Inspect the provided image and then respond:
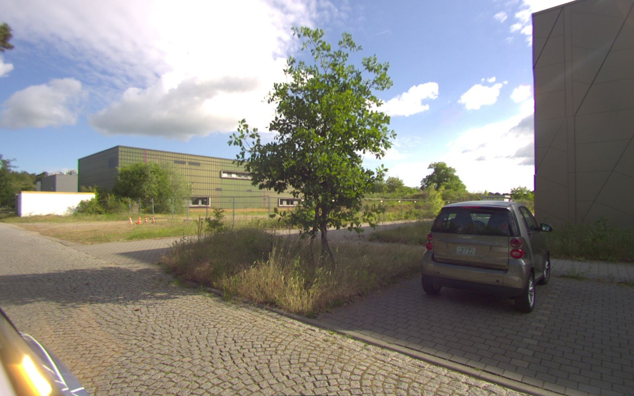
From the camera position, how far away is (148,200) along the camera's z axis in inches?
1557

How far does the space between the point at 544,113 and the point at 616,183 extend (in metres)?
4.02

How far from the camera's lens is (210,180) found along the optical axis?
62.7 meters

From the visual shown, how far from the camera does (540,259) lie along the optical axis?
4.46 m

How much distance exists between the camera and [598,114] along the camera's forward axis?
13842mm

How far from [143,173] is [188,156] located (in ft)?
65.0

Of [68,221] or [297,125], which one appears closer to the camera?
[297,125]

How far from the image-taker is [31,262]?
883cm

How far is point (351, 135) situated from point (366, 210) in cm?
167

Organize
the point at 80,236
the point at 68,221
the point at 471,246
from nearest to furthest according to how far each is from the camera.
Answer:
1. the point at 471,246
2. the point at 80,236
3. the point at 68,221

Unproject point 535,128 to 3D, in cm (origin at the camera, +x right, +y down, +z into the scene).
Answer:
(1038, -307, 1528)

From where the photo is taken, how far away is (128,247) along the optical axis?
12.1 meters

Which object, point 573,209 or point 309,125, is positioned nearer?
point 309,125

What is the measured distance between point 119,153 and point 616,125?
56676 mm

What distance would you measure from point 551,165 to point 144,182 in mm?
38983

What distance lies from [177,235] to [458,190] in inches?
2963

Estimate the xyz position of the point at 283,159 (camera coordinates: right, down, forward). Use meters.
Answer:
(-0.59, -0.74, 6.73)

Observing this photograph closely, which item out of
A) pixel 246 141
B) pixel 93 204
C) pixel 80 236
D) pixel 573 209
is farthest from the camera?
pixel 93 204

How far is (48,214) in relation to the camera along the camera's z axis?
33120 mm

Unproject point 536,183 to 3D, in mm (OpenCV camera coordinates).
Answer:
(10341, -575, 15218)

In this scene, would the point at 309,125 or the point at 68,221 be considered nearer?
the point at 309,125

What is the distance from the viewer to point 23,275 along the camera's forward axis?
707cm

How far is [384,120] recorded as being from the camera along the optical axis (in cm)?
664
